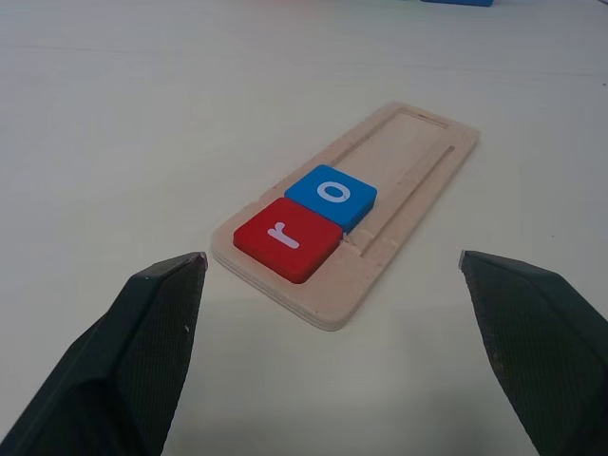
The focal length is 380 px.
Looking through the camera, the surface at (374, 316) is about 134 millimetres away.
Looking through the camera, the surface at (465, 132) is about 230 millimetres away.
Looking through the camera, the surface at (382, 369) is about 119 millimetres away.
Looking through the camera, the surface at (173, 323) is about 78 millimetres away.
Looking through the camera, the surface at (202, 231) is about 157 millimetres away.
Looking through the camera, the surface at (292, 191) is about 160 millimetres away.
